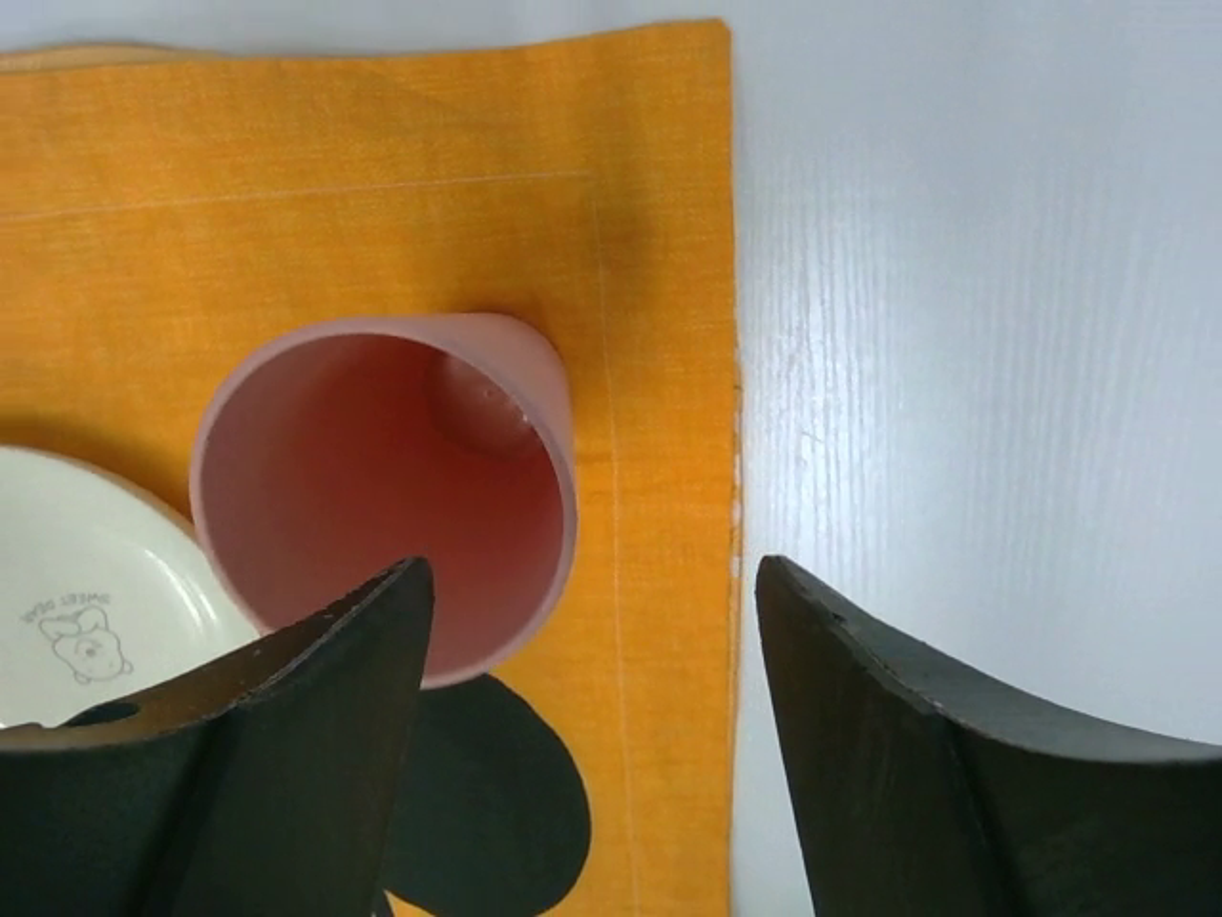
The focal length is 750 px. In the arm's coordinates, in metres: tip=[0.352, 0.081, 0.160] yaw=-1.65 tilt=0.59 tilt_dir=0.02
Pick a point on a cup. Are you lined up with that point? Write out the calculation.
Cup: pixel (367, 444)
Going straight down, the gripper lands at: (620, 412)
Gap right in the picture ≈ -0.077 m
Gap up in the picture ≈ 0.000 m
Picture right, in the arm's axes = (cos(yaw), sin(yaw)) = (cos(-1.65), sin(-1.65)) = (-0.079, -0.997)
Picture up, in the arm's axes = (-sin(yaw), cos(yaw)) = (0.997, -0.079)
Move = gap right · picture right + gap up · picture up = -0.077 · (-0.079, -0.997) + 0.000 · (0.997, -0.079) = (0.006, 0.077) m
Target = tip + move = (0.352, 0.081) + (0.006, 0.077) = (0.358, 0.158) m
Length of the move = √(0.006² + 0.077²) = 0.077 m
Lined up (within 0.02 m)? 0.077 ≥ 0.02, so no
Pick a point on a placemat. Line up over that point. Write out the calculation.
Placemat: pixel (197, 209)
Going straight down, the gripper lands at: (620, 412)
Gap right in the picture ≈ -0.152 m
Gap up in the picture ≈ 0.072 m
Picture right, in the arm's axes = (cos(yaw), sin(yaw)) = (cos(-1.65), sin(-1.65)) = (-0.079, -0.997)
Picture up, in the arm's axes = (-sin(yaw), cos(yaw)) = (0.997, -0.079)
Move = gap right · picture right + gap up · picture up = -0.152 · (-0.079, -0.997) + 0.072 · (0.997, -0.079) = (0.084, 0.146) m
Target = tip + move = (0.352, 0.081) + (0.084, 0.146) = (0.436, 0.227) m
Length of the move = √(0.084² + 0.146²) = 0.168 m
Lined up to begin with (within 0.02 m)? 0.168 ≥ 0.02, so no
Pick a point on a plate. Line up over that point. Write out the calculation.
Plate: pixel (117, 606)
Going straight down, the gripper lands at: (620, 412)
Gap right in the picture ≈ -0.217 m
Gap up in the picture ≈ -0.092 m
Picture right, in the arm's axes = (cos(yaw), sin(yaw)) = (cos(-1.65), sin(-1.65)) = (-0.079, -0.997)
Picture up, in the arm's axes = (-sin(yaw), cos(yaw)) = (0.997, -0.079)
Move = gap right · picture right + gap up · picture up = -0.217 · (-0.079, -0.997) + (-0.092) · (0.997, -0.079) = (-0.075, 0.224) m
Target = tip + move = (0.352, 0.081) + (-0.075, 0.224) = (0.277, 0.305) m
Length of the move = √((-0.075)² + 0.224²) = 0.236 m
Lined up to begin with (within 0.02 m)? 0.236 ≥ 0.02, so no
